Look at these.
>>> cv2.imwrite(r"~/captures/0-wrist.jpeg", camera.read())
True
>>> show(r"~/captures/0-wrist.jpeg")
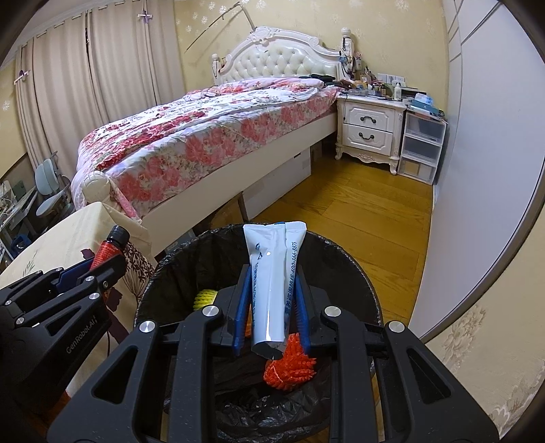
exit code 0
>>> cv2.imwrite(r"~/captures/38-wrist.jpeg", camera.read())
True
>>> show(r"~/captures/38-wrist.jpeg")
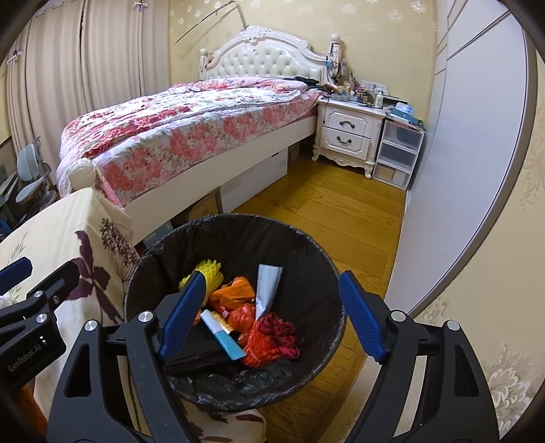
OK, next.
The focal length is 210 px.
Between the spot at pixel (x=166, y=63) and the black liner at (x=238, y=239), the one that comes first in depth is the black liner at (x=238, y=239).
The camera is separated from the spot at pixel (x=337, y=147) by 156.8 centimeters.
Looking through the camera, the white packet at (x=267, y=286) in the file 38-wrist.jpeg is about 29.3 centimeters away.
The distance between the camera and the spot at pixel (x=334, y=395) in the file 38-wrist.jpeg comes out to 49.9 centimeters.
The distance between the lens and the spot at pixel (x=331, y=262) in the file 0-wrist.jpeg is 24.7 centimeters.
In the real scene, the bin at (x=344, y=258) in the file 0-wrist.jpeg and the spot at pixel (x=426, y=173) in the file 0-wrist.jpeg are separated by 155.7 centimeters, point to point.
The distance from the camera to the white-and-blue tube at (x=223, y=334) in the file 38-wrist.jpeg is 25.8 centimeters.
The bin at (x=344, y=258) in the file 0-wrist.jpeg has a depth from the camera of 23.4 centimeters.
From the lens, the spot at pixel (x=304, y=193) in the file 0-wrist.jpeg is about 134.7 centimeters away.
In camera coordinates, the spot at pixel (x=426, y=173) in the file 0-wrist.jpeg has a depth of 126.8 centimeters.
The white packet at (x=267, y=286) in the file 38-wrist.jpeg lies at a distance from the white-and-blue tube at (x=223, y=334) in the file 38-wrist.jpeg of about 9.5 centimeters.
